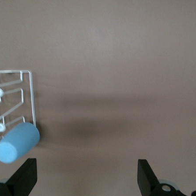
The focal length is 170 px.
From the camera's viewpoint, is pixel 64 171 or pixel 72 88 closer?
pixel 72 88

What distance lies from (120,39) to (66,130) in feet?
1.060

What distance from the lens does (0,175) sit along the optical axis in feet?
1.901

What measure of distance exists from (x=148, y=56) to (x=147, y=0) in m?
0.149

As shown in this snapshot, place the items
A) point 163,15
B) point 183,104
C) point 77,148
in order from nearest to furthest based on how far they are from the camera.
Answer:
1. point 163,15
2. point 183,104
3. point 77,148

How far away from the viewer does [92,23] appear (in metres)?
0.476

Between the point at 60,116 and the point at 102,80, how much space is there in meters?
0.172

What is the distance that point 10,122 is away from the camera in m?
0.531

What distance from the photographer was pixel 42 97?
20.56 inches

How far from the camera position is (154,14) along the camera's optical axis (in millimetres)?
468

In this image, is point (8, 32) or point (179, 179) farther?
point (179, 179)

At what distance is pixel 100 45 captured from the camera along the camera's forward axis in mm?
488

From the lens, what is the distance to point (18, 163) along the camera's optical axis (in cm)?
57.0

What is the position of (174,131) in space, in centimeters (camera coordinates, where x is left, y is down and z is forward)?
(-24.1, 10.6, 53.5)

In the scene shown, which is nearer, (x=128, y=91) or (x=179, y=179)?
(x=128, y=91)

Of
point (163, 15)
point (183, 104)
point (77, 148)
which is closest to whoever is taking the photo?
point (163, 15)

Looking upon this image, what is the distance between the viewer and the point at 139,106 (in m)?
0.521

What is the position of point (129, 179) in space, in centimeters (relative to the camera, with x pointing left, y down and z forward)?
(-10.4, 27.3, 57.1)

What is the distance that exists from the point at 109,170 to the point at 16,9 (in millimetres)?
563

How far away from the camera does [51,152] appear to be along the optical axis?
0.558 metres

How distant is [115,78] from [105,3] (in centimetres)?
20.8

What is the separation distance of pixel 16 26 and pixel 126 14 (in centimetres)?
31.0

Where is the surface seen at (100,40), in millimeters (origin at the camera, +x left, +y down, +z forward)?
(-7, -164, 485)
